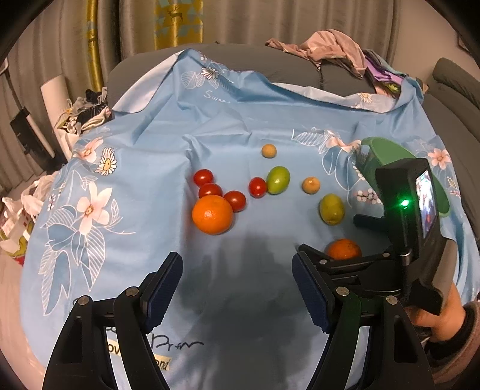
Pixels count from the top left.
Q1. At a constant speed, which of the green tomato seen at column 279, row 176 or the smaller orange seen at column 342, row 249 would the camera reach later if heading straight for it?
A1. the green tomato

Q2. If a laser pointer's dot moved from the large orange seen at column 212, row 214 to the smaller orange seen at column 342, row 249 on a screen displaying this picture, would it travel right or left?
A2. right

Q3. Between the large orange seen at column 212, row 214 and the smaller orange seen at column 342, row 249, which has the smaller pixel column number, counting from the image's left edge: the large orange seen at column 212, row 214 or the smaller orange seen at column 342, row 249?
A3. the large orange

Q4. Cropping in from just one edge, from which edge, top or bottom, would the smaller orange seen at column 342, row 249 survive longer than the green tomato seen at column 279, row 176?
A4. top

